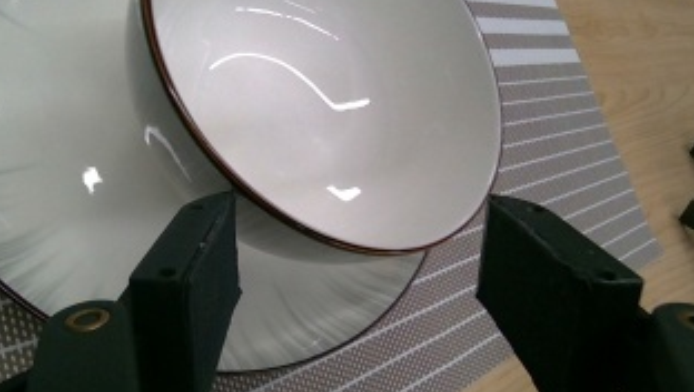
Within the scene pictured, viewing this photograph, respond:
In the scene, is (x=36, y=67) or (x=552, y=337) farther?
(x=36, y=67)

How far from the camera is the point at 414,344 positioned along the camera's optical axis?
20.4 cm

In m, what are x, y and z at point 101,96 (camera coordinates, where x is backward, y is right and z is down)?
(-0.156, -0.082, -0.033)

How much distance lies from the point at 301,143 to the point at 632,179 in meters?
0.286

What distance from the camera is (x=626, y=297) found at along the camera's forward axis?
2.84 inches

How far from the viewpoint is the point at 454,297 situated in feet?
0.738

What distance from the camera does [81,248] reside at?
13.6 cm

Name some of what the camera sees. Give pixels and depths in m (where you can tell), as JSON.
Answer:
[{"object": "white plate", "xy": [14, 159], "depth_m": 0.132}, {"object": "white bowl", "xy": [325, 79]}]

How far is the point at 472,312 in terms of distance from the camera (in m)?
0.229

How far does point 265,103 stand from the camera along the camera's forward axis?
18.6 centimetres

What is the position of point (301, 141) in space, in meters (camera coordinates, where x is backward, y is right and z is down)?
(-0.189, -0.018, -0.021)

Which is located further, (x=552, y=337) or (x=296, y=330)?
(x=296, y=330)

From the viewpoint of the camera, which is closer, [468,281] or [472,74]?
[472,74]

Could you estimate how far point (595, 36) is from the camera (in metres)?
0.398

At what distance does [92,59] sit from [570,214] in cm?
27.1

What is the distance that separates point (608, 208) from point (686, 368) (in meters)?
0.304

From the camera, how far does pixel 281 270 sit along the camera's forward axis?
170mm

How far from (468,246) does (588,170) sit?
14.1cm
